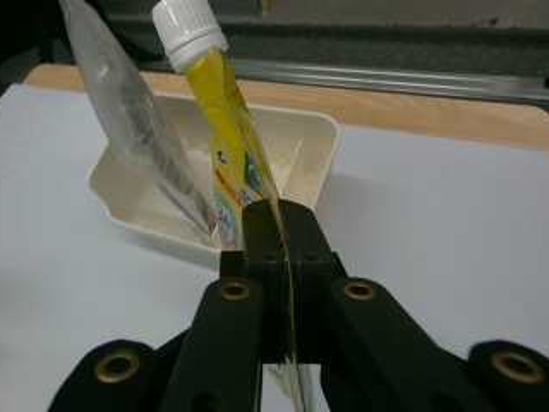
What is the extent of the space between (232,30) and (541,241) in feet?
4.68

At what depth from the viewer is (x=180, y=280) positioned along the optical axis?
1.289 feet

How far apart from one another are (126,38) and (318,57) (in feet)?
2.54

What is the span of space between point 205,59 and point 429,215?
0.34m

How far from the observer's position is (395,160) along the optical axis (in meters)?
0.42

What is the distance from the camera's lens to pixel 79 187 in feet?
1.56

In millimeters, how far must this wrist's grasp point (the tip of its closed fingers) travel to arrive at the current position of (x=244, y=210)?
10

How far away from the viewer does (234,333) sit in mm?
60

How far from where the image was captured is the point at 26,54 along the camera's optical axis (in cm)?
153.8

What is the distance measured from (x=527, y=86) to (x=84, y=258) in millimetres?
1271

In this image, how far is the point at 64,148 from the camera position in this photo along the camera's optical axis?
513mm

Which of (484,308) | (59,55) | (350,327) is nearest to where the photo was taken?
(350,327)

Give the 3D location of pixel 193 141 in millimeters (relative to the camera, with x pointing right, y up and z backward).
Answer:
(-101, 79, -453)

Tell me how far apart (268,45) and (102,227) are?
1.19 metres

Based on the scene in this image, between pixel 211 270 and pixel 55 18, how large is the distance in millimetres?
1497

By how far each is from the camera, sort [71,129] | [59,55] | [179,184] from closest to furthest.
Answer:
[179,184] → [71,129] → [59,55]

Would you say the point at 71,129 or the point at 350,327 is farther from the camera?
the point at 71,129

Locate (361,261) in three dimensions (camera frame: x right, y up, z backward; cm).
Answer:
(8.4, -5.5, -37.3)

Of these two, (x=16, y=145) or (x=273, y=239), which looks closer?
(x=273, y=239)

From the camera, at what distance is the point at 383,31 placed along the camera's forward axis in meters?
1.35

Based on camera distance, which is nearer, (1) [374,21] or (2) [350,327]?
(2) [350,327]

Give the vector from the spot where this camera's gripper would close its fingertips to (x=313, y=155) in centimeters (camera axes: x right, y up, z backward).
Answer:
(4.1, 5.9, -28.0)

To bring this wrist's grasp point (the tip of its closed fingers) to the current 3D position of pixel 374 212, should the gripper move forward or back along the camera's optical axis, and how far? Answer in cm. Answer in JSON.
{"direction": "forward", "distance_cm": 28.1}

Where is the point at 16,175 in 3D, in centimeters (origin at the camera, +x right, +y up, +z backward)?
(-37.2, 4.3, -50.4)

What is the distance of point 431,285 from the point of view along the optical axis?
354mm

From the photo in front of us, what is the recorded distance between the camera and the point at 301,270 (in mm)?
80

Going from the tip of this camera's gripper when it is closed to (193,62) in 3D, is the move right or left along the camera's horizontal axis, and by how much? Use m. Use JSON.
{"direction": "left", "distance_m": 0.021}
